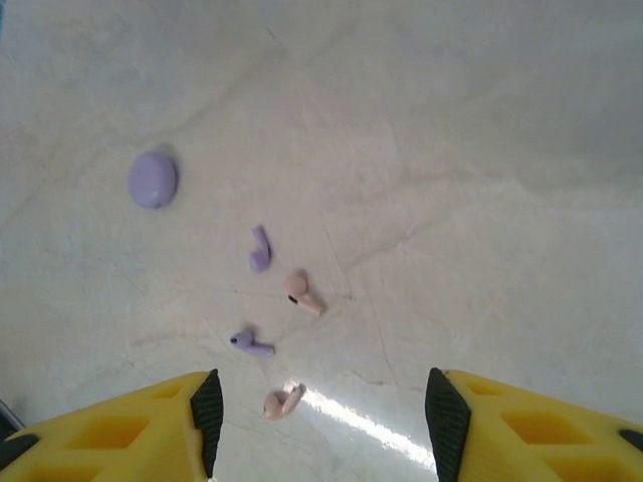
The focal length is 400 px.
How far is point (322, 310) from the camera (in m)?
0.257
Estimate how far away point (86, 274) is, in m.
0.410
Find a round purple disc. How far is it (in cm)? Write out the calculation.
Pixel: (153, 173)
Edges: (152, 153), (152, 208)
Apparent size = 208 − 153 = 55 px
Physical size ≈ 4.6 cm
Depth = focal length × physical size ÷ apparent size = 400 × 4.6 ÷ 55 = 33.5 cm
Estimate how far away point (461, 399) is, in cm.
7.2
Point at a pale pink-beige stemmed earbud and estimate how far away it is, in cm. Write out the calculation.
Pixel: (295, 283)
Edges: (289, 276), (311, 311)
Apparent size = √((311 − 289)² + (311 − 276)²) = 41 px
Physical size ≈ 2.8 cm
Depth = focal length × physical size ÷ apparent size = 400 × 2.8 ÷ 41 = 27.3 cm
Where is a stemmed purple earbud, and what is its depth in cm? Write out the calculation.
Pixel: (242, 340)
Edges: (234, 334), (273, 354)
Apparent size = √((273 − 234)² + (354 − 334)²) = 44 px
Physical size ≈ 3.0 cm
Depth = focal length × physical size ÷ apparent size = 400 × 3.0 ÷ 44 = 27.3 cm
